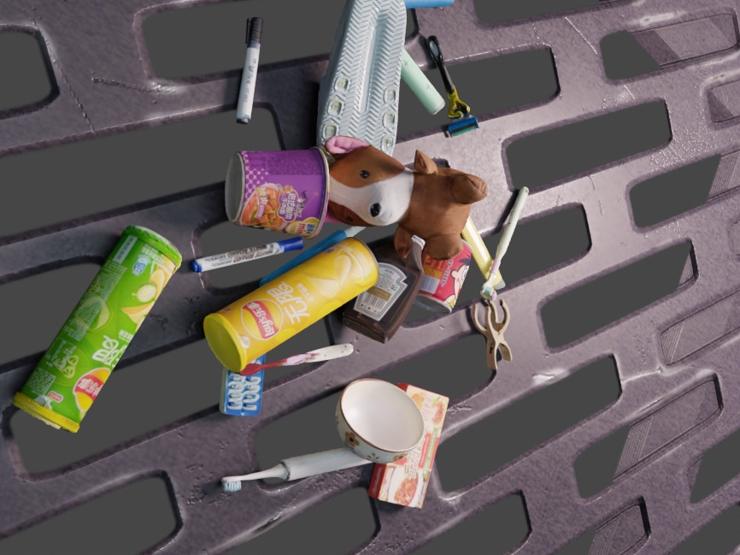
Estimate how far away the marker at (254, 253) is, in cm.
93.4
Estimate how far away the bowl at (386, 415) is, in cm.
98.4
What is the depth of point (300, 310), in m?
0.878
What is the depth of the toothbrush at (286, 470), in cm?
96.3
